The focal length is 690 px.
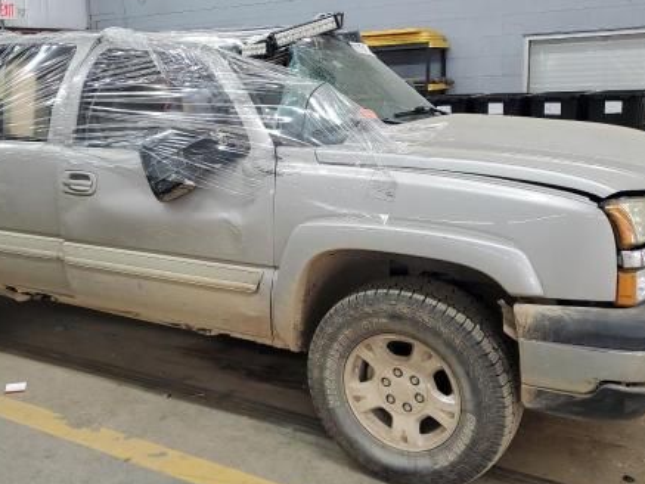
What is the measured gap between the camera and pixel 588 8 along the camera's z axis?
8.25 meters

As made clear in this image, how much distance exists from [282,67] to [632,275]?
174cm

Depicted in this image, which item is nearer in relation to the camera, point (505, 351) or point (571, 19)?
point (505, 351)

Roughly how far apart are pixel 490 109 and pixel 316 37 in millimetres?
4492

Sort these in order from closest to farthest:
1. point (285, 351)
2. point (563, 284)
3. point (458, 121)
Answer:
point (563, 284)
point (458, 121)
point (285, 351)

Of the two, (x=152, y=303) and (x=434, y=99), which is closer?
(x=152, y=303)

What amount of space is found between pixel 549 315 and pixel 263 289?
114 cm

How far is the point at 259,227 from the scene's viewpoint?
284 cm

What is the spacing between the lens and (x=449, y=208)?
2470mm

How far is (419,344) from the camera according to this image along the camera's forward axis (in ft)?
8.75

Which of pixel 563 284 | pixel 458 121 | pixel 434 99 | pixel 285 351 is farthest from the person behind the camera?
pixel 434 99

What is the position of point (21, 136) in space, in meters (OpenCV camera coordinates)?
(-1.55, -0.54, 3.44)

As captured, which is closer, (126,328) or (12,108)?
(12,108)

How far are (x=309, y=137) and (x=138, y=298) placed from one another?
1.17 meters

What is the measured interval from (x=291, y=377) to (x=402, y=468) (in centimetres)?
120

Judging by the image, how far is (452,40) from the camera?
355 inches

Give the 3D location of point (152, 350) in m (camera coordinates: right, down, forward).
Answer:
(-1.06, 0.68, 4.24)

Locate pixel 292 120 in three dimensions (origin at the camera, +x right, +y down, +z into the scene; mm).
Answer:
(-125, -509, 2882)

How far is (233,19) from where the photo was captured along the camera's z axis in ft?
34.3

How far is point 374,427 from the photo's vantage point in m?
2.85

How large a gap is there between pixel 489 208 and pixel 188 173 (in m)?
1.27

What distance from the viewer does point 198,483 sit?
9.33ft

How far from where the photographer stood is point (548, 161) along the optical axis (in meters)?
2.51
